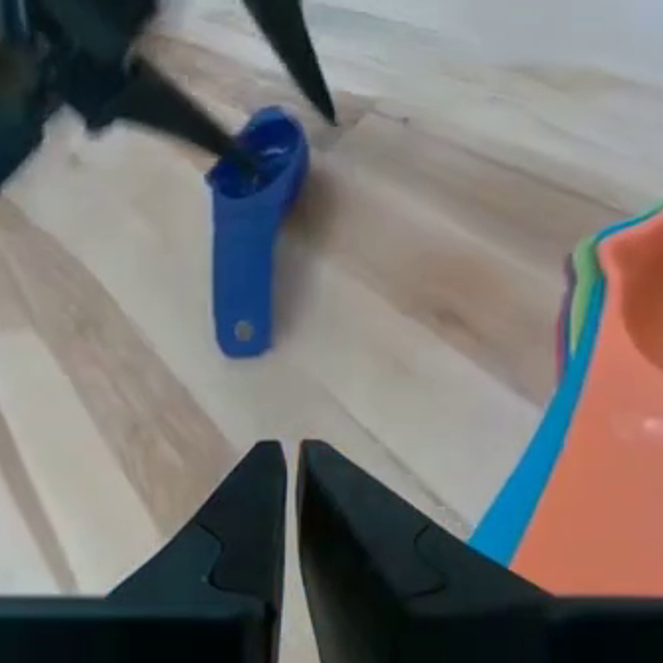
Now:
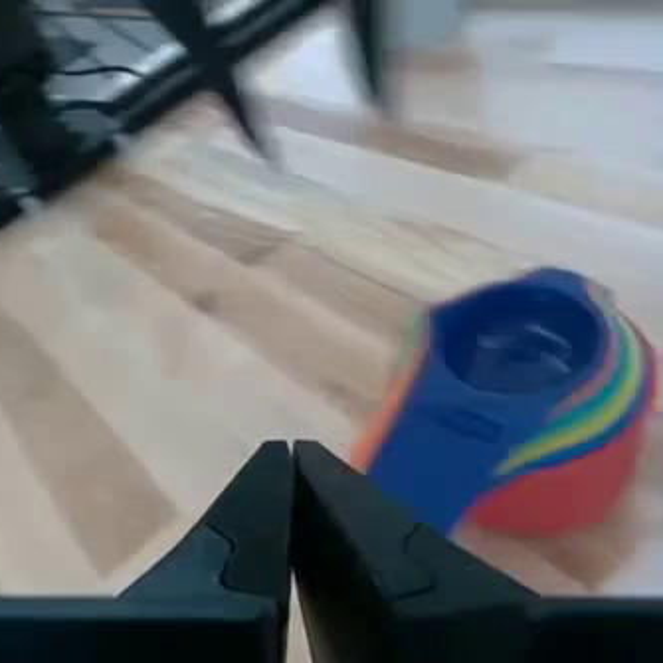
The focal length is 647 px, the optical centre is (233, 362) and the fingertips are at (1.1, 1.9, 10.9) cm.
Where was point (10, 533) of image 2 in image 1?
[69, 488]
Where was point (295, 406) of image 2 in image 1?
[396, 343]
